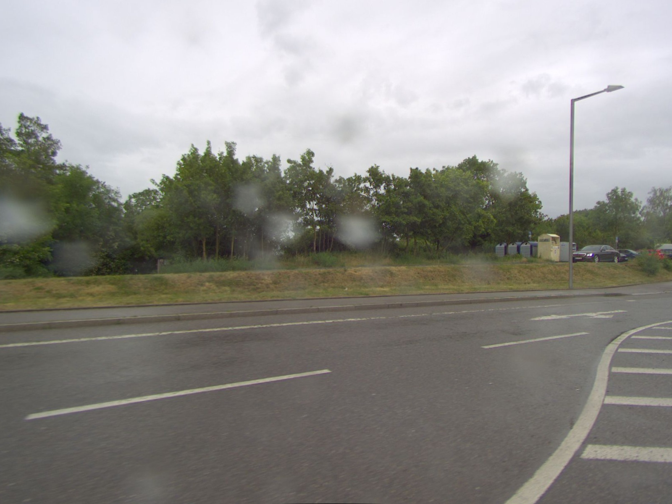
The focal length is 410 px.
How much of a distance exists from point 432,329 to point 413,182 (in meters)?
19.9

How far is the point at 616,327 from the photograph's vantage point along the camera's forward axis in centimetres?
836

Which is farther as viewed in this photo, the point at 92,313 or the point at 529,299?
the point at 529,299

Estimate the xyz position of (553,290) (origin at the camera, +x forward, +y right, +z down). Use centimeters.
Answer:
(1548, 813, 138)

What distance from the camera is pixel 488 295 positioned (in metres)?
13.6

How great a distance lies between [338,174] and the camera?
23803mm

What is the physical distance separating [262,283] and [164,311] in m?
4.44

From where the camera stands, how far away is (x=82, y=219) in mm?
26699

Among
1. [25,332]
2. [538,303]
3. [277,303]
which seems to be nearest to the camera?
[25,332]

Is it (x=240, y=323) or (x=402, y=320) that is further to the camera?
(x=402, y=320)

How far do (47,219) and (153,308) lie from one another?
11611 millimetres

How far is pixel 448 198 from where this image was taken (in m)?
28.6

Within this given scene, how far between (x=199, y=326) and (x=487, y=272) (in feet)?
47.8

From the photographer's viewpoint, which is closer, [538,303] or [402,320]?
[402,320]

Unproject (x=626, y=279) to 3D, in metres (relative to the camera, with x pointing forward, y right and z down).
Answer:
(22.06, 15.47, 1.41)

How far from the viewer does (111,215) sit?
28.9 meters

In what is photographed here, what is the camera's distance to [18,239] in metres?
16.2

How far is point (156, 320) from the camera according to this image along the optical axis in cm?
813

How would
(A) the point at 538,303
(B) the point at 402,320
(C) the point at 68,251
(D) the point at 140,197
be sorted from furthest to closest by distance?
(D) the point at 140,197, (C) the point at 68,251, (A) the point at 538,303, (B) the point at 402,320

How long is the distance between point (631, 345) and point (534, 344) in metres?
1.61

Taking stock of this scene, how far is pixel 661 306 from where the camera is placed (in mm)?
11779

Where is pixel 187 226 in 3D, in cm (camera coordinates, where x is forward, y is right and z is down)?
(2089, -751, -124)

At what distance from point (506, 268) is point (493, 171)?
83.2 ft
